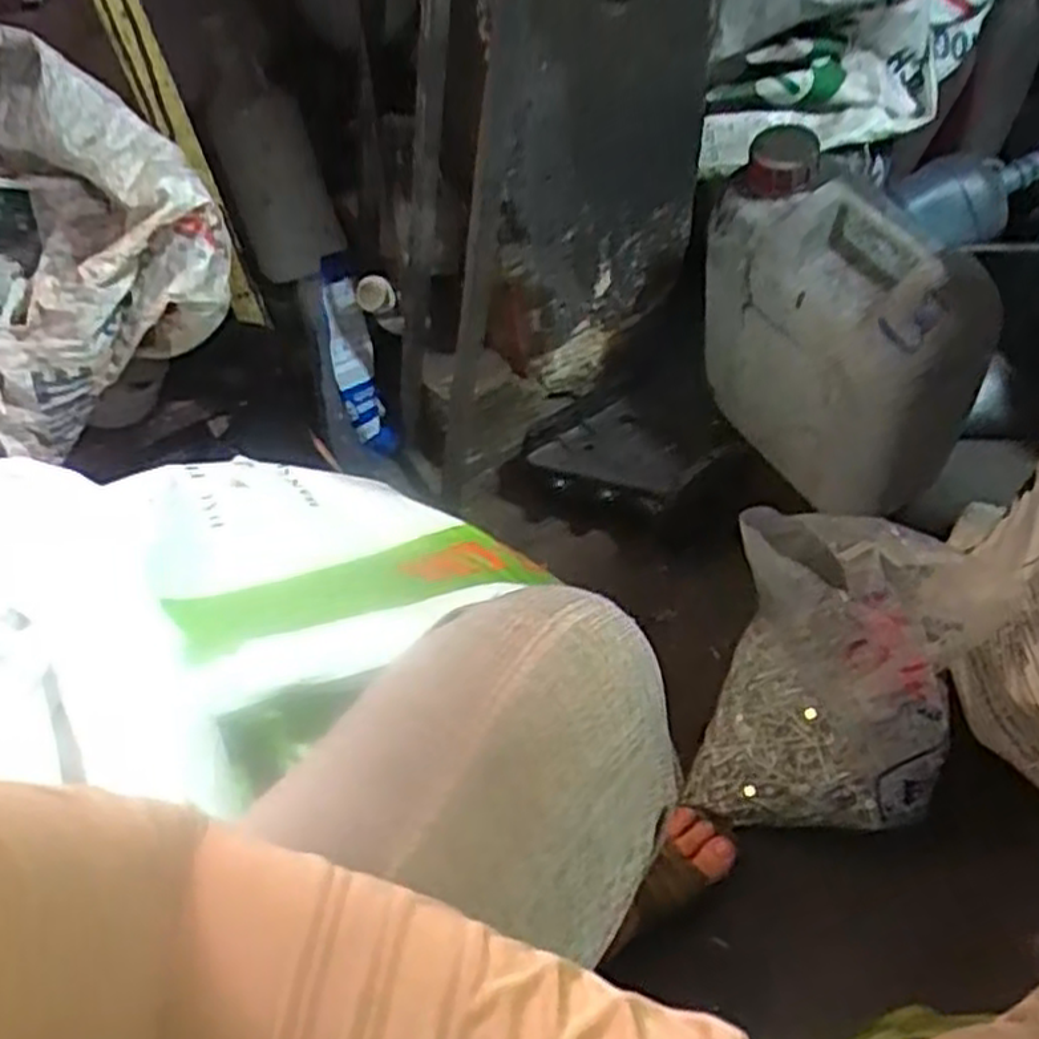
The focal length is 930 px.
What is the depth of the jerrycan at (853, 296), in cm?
80.6
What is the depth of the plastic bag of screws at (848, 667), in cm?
69.8
